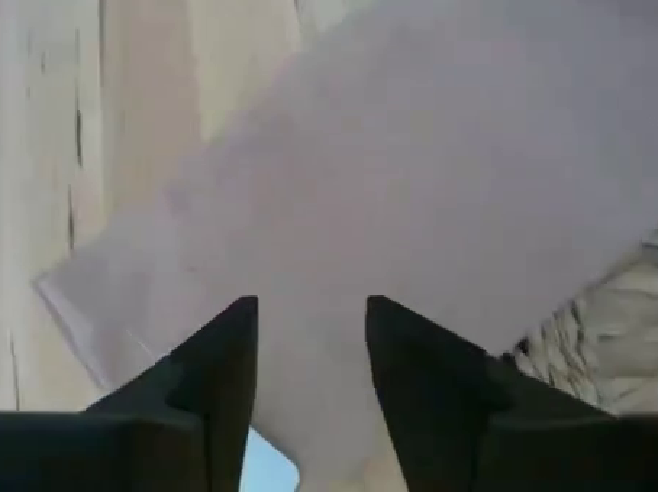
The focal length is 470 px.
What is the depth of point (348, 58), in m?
0.18
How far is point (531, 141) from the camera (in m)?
0.16
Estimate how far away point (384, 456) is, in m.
0.15
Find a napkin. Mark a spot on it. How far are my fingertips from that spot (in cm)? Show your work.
Where the fingertips would meet: at (317, 318), depth ≈ 11.0 cm
Napkin: at (416, 188), depth ≈ 16.4 cm
Ahead = object depth - fingertip depth = 16.4 - 11.0 = 5.4 cm
Right of the fingertips ≈ 4.0 cm
Down from the fingertips ≈ -3.6 cm
Straight-line distance = √(ahead² + right² + down²) = √(5.4² + 4.0² + (-3.6)²) = 7.6 cm
